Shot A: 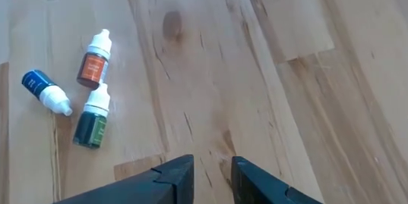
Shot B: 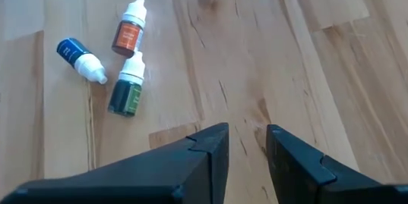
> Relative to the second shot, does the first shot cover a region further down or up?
up
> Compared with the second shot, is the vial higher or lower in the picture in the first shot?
lower
